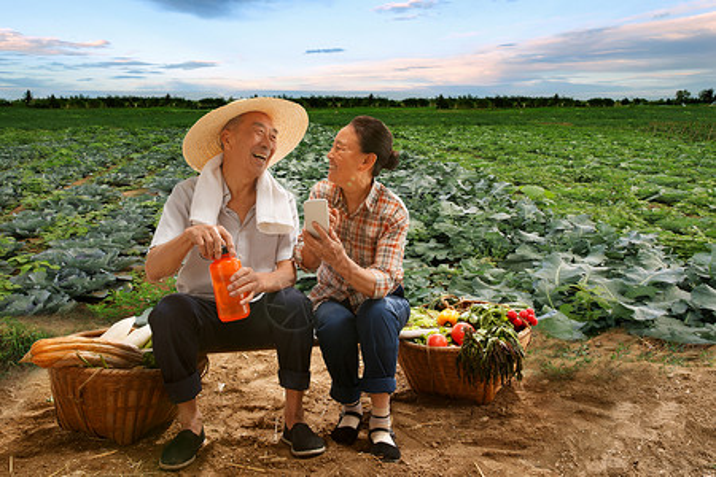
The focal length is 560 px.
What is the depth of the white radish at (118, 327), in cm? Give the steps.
Edge pixels: (107, 340), (134, 316)
Real size ≈ 17.9 cm
Apparent size = √((134 - 107)² + (340 - 316)²) = 36 px
Distance from the camera = focal length · real size / apparent size = 560 · 17.9 / 36 = 278.4 cm
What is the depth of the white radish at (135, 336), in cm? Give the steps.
Edge pixels: (127, 345), (149, 325)
Real size ≈ 14.4 cm
Apparent size = √((149 - 127)² + (345 - 325)²) = 30 px
Distance from the camera = focal length · real size / apparent size = 560 · 14.4 / 30 = 268.8 cm
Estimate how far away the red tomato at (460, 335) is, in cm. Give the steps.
Edge pixels: (467, 323), (454, 344)
Real size ≈ 11.8 cm
Apparent size = √((467 - 454)² + (344 - 323)²) = 25 px
Distance from the camera = focal length · real size / apparent size = 560 · 11.8 / 25 = 264.3 cm
